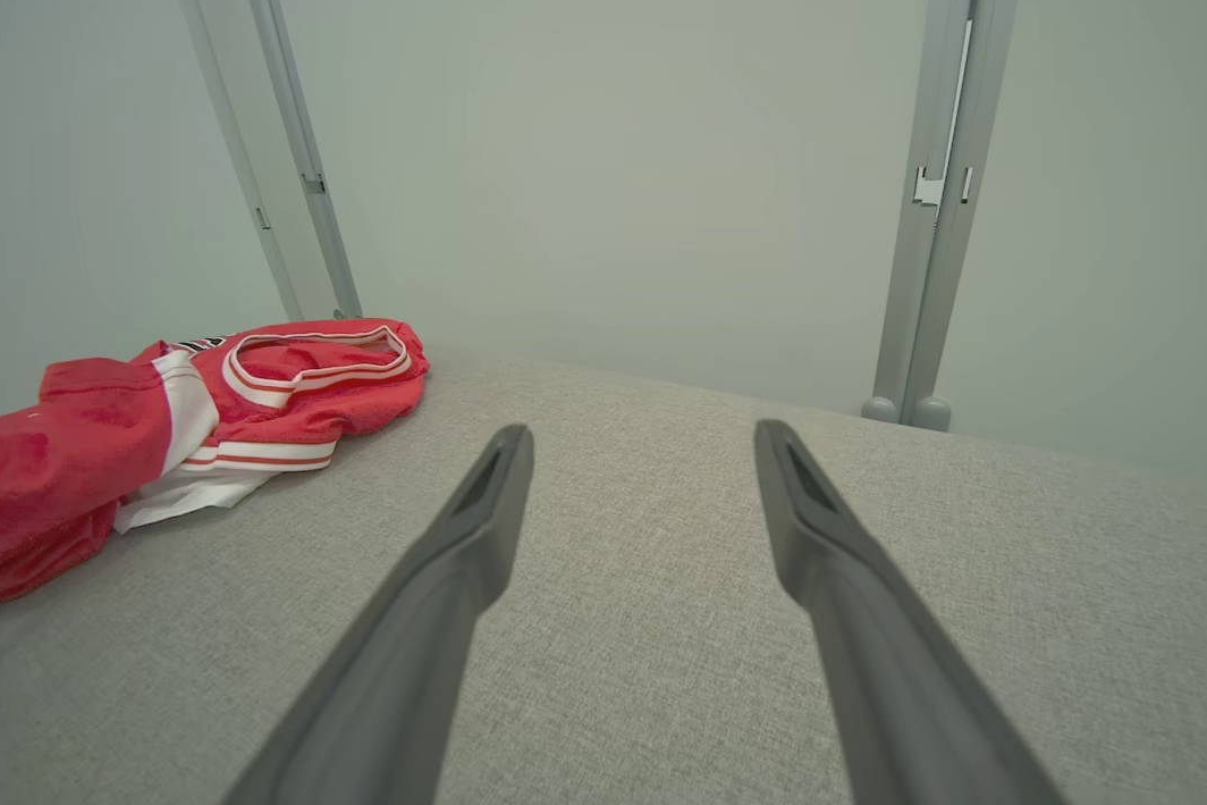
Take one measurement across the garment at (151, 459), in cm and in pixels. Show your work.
True span ≈ 9.6 cm
Edges: (109, 358), (175, 515)
Apparent span = √((175 − 109)² + (515 − 358)²) = 170 px
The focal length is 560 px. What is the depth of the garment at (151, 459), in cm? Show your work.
Distance from the camera = focal length × true span / apparent span = 560 × 9.6 / 170 = 31.6 cm
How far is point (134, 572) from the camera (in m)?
0.282
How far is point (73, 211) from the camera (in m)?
0.666
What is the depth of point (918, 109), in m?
0.518
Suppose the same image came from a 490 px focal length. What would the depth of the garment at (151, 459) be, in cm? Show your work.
Distance from the camera = focal length × true span / apparent span = 490 × 9.6 / 170 = 27.7 cm
